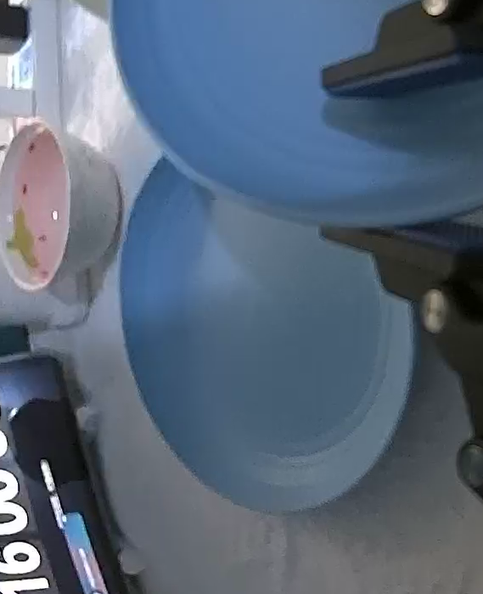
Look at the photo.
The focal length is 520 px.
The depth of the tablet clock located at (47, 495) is four hundred two millimetres.
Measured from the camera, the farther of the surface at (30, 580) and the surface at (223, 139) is the surface at (30, 580).
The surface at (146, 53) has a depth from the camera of one hundred fifty-three millimetres.
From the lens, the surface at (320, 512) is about two hundred fifty-five millimetres away.
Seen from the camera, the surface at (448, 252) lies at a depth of eighty-three millimetres.
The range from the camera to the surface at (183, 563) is three hundred fifty-four millimetres.
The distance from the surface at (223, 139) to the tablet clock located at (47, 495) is three hundred seventy-eight millimetres.
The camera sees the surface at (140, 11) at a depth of one hundred fifty-seven millimetres.
